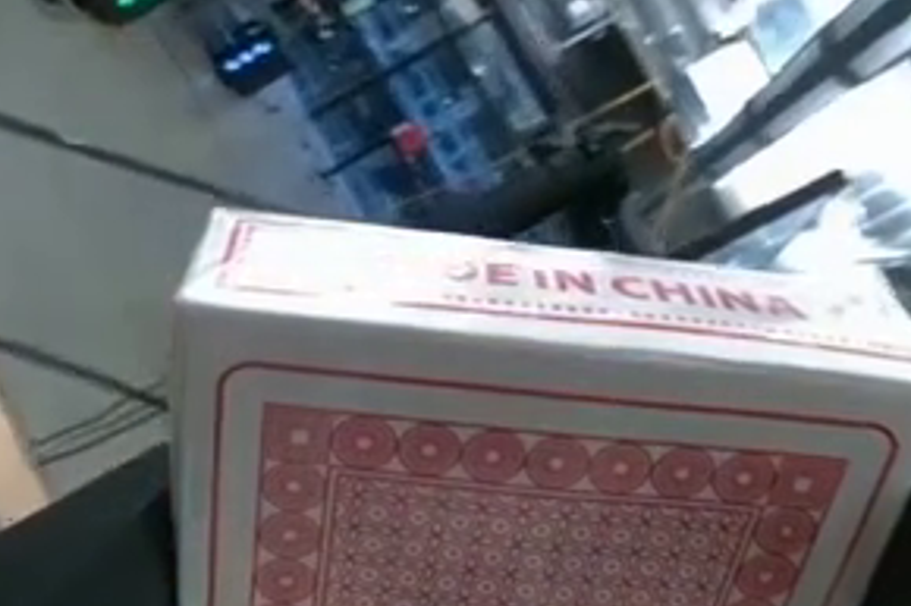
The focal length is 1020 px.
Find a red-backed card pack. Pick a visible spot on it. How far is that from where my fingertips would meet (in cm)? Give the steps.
Where the fingertips would meet: pixel (517, 471), depth: about 11.0 cm
Red-backed card pack: pixel (529, 551), depth: about 9.2 cm
Ahead = object depth - fingertip depth = 9.2 - 11.0 = -1.8 cm
Right of the fingertips: about -0.1 cm
Down from the fingertips: about 0.4 cm
Distance = sqrt(ahead^2 + right^2 + down^2) = sqrt((-1.8)^2 + (-0.1)^2 + 0.4^2) = 1.8 cm
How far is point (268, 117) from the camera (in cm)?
567.7
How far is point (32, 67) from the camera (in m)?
3.73
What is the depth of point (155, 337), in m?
3.47
